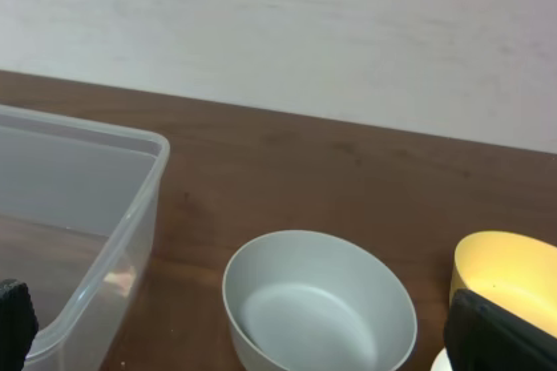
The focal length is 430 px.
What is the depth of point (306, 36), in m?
0.554
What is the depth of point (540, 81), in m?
0.550
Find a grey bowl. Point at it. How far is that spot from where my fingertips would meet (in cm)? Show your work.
Where the fingertips would meet: pixel (231, 321), depth ≈ 9.5 cm
Grey bowl: pixel (317, 311), depth ≈ 31.1 cm
Ahead = object depth - fingertip depth = 31.1 - 9.5 = 21.6 cm
Right of the fingertips ≈ 6.1 cm
Down from the fingertips ≈ 7.3 cm
Distance = √(ahead² + right² + down²) = √(21.6² + 6.1² + 7.3²) = 23.6 cm
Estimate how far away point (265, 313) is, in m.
0.305
